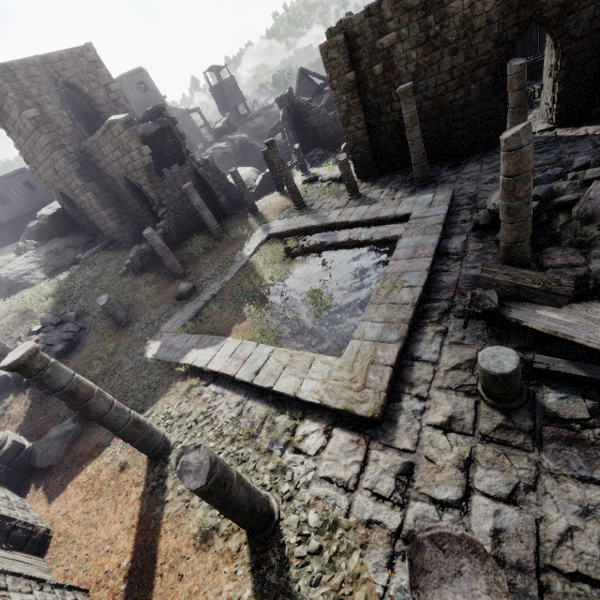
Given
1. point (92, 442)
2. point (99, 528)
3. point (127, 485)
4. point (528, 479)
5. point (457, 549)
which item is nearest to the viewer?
point (457, 549)

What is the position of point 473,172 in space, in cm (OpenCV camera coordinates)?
(722, -531, 1245)

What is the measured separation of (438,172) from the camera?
14.0 metres

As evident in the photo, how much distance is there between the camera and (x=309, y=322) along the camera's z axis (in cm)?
953

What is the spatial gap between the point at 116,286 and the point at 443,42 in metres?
18.4

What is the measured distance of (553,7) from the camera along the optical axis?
34.2 ft

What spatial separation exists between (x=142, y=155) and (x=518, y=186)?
16.2 meters

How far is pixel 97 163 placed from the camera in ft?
59.1

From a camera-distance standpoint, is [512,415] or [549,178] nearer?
[512,415]

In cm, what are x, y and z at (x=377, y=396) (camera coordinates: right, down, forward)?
(156, 194, 606)

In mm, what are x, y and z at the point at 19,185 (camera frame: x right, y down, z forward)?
(-25870, -10581, 27641)

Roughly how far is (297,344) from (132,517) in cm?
537

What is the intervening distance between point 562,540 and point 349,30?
17760 mm

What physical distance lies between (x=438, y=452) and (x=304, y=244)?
10.7m

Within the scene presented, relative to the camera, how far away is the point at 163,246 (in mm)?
14312

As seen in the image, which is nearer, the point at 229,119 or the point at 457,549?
the point at 457,549

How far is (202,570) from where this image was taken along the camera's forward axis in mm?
5023

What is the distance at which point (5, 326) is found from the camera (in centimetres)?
1498

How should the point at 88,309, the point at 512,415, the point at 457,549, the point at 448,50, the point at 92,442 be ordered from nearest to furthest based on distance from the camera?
the point at 457,549 < the point at 512,415 < the point at 92,442 < the point at 448,50 < the point at 88,309

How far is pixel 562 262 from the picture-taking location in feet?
22.9

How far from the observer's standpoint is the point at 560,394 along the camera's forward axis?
5.00m

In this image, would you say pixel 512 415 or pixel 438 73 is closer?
pixel 512 415

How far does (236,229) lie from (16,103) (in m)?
13.0
